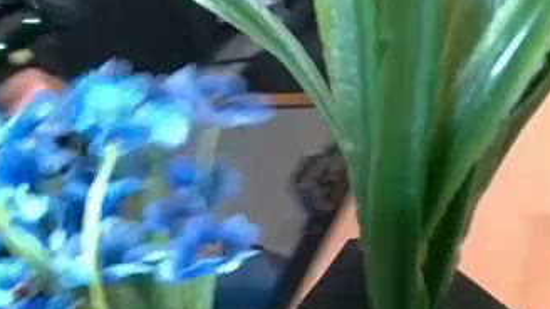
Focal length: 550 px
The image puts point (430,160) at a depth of 70mm.
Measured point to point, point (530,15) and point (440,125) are 17mm apart.
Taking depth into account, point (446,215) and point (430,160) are 9mm apart.
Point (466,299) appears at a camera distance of 73mm.
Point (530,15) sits 65mm from the camera.
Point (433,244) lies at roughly 75mm from the camera.
